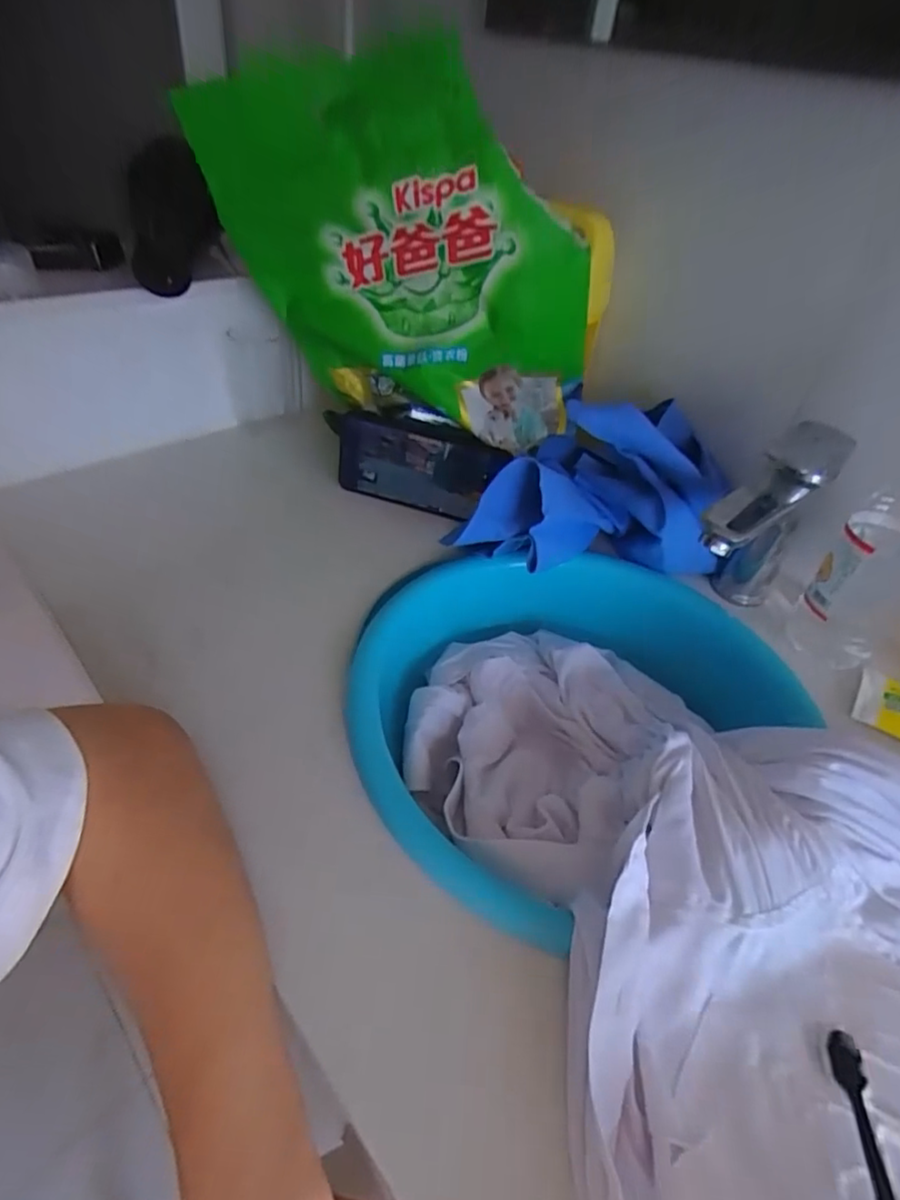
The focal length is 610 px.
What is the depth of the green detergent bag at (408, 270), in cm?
51.3
